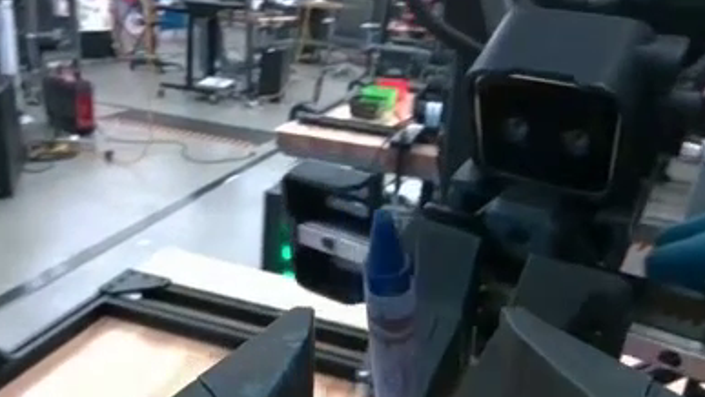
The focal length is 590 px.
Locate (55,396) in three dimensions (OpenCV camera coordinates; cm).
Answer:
(-27.1, 18.0, 52.7)

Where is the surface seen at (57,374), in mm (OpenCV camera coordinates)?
(-284, 169, 558)

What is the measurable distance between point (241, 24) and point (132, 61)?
3.536 ft

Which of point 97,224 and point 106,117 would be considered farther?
point 106,117

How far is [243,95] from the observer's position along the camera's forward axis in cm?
580.0

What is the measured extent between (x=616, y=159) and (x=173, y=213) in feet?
10.986

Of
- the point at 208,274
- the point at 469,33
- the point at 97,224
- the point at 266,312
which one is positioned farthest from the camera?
the point at 97,224

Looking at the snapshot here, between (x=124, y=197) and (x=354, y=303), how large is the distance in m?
3.544

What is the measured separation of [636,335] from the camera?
0.172 m

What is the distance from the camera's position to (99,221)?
3.152m

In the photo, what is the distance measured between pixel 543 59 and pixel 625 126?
3.0 cm

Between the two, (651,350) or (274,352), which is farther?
(651,350)

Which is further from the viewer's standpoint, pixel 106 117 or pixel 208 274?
pixel 106 117

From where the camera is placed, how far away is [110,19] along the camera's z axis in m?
5.315

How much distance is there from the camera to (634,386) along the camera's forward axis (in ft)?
0.238

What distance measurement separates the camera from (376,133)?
175.3 cm

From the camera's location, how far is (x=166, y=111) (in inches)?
213.91

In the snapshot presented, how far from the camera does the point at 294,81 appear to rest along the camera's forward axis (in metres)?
5.819

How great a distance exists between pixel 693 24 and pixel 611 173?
0.241 feet

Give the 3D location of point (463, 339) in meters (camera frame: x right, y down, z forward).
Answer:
(0.033, 0.041, 0.170)

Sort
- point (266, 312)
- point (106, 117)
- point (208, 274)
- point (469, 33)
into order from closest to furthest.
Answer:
1. point (469, 33)
2. point (266, 312)
3. point (208, 274)
4. point (106, 117)

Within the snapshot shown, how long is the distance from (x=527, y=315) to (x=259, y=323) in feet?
1.934

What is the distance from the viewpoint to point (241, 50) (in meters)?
5.892
